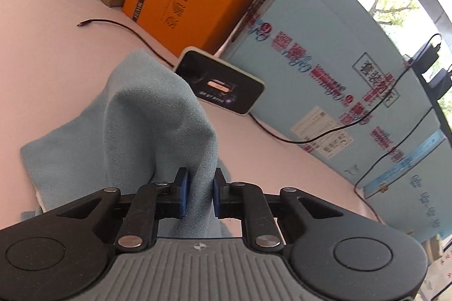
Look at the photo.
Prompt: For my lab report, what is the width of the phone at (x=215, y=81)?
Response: I'd put it at 7.3 cm.

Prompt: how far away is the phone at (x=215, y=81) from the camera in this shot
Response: Around 36.1 cm.

